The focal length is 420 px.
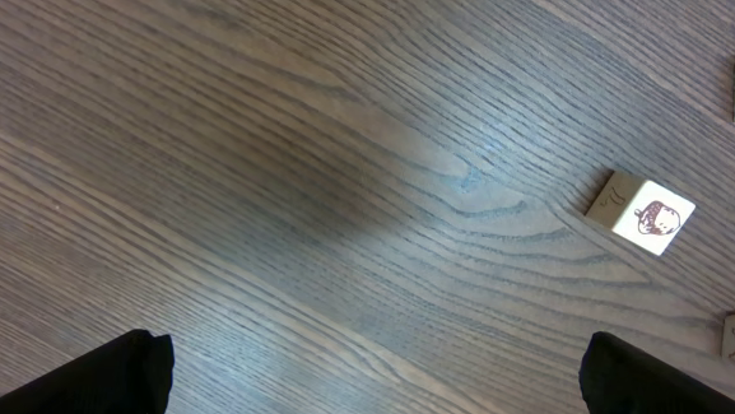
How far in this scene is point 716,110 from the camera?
0.227m

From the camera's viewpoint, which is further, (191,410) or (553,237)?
(191,410)

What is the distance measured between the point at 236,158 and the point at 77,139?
0.298ft

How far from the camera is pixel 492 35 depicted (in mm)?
218

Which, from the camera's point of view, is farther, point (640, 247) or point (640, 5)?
point (640, 247)

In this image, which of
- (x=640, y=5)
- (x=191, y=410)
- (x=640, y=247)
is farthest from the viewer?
(x=191, y=410)

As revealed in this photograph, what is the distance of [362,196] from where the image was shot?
237 mm

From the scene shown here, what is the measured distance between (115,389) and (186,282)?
0.597ft

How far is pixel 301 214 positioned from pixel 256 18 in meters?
0.108

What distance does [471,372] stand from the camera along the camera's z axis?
0.263m

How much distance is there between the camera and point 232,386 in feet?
0.870

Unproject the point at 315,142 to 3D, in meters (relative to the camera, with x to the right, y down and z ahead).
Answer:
(-0.029, -0.036, 0.230)

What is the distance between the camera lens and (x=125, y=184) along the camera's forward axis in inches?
9.24

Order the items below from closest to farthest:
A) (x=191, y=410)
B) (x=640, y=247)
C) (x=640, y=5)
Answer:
1. (x=640, y=5)
2. (x=640, y=247)
3. (x=191, y=410)

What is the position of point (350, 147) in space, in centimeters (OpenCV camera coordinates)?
(-0.9, -3.3, 23.0)

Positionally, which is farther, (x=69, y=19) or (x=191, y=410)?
(x=191, y=410)

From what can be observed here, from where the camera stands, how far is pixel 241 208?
0.238 m

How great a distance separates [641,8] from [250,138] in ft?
0.713

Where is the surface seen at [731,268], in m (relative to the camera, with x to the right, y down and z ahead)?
(0.218, 0.037, 0.248)

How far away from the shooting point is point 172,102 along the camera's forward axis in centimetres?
22.5

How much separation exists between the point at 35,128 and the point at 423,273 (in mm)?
237

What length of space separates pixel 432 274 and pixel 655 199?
0.397 ft

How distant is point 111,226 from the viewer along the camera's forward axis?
0.240 meters
